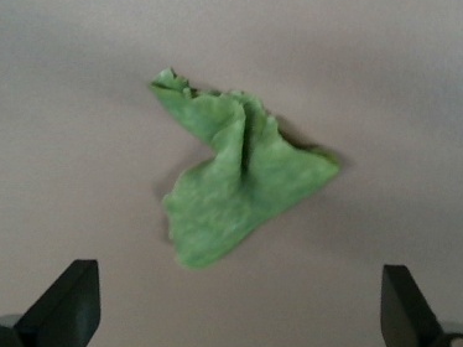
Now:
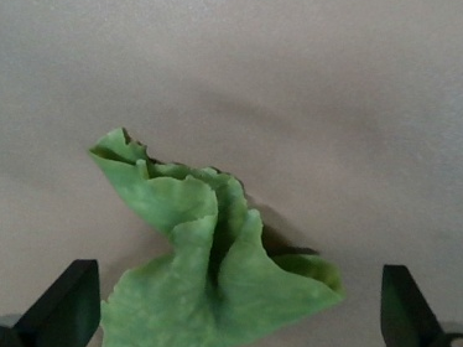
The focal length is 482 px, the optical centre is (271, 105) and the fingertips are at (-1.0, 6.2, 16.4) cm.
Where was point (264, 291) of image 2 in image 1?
[283, 171]
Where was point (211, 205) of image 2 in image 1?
[239, 114]
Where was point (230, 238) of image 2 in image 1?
[256, 138]
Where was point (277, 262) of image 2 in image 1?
[292, 146]
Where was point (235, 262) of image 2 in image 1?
[261, 152]
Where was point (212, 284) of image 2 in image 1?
[245, 172]
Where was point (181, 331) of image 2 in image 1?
[226, 208]
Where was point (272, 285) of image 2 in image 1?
[289, 165]
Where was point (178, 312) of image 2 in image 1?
[223, 193]
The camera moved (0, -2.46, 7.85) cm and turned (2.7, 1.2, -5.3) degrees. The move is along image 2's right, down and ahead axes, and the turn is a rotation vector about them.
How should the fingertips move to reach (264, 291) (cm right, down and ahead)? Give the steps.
Match in image 1: (283, 171)
Lens distortion: small
Without the rotation = (283, 171) rotated by (-2.7, -1.2, 5.3) degrees = (266, 195)
Disparity in y = 195 - 291 = -96 px
Pixels from centre = 195 - 105 = 90 px
Depth = (focal length * move down - pixels from centre * move ahead) / disparity = (482 * (-2.46) - 90 * 7.85) / (-96) = (-1185.72 - 706.5) / (-96) = -1892.22 / (-96) = 19.7 cm
Right of the camera = (x - centre x) * depth / focal length = (264 - 271) * 19.7 / 482 = -0.3 cm
Down from the camera = (y - centre y) * depth / focal length = (291 - 105) * 19.7 / 482 = 7.6 cm
Offset = (right, down, depth) - fingertips = (-0.3, 7.6, 19.7) - (-1.0, 6.2, 16.4) = (0.7, 1.4, 3.3) cm
Would the fingertips close on that exact spot? no
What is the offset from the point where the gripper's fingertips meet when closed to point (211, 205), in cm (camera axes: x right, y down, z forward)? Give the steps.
Match in image 1: (239, 114)
Lens distortion: small
Without the rotation = (239, 114) rotated by (-2.7, -1.2, 5.3) degrees = (227, 133)
Disparity in y = 133 - 205 = -72 px
Pixels from centre = 133 - 105 = 28 px
Depth = (focal length * move down - pixels from centre * move ahead) / disparity = (482 * (-2.46) - 28 * 7.85) / (-72) = (-1185.72 - 219.8) / (-72) = -1405.52 / (-72) = 19.5 cm
Right of the camera = (x - centre x) * depth / focal length = (211 - 271) * 19.5 / 482 = -2.4 cm
Down from the camera = (y - centre y) * depth / focal length = (205 - 105) * 19.5 / 482 = 4.0 cm
Offset = (right, down, depth) - fingertips = (-2.4, 4.0, 19.5) - (-1.0, 6.2, 16.4) = (-1.4, -2.2, 3.1) cm
Would the fingertips close on that exact spot? no
